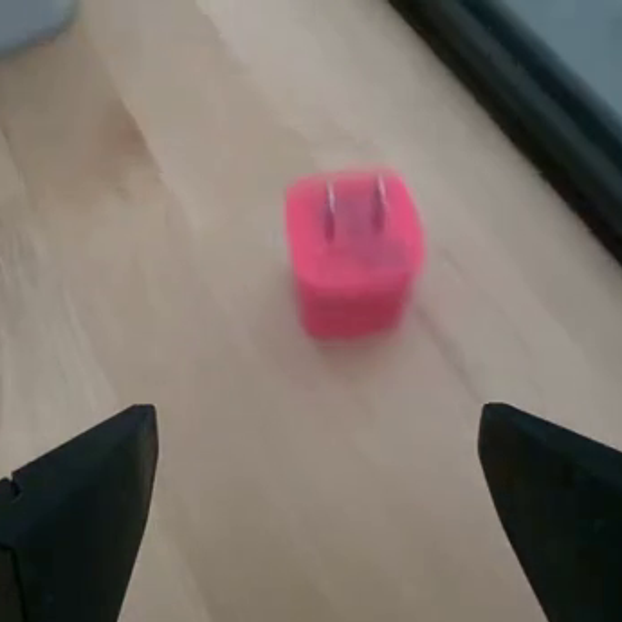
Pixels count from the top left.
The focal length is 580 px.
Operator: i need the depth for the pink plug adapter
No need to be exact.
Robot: around 156 millimetres
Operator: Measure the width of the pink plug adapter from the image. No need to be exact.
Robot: around 34 millimetres
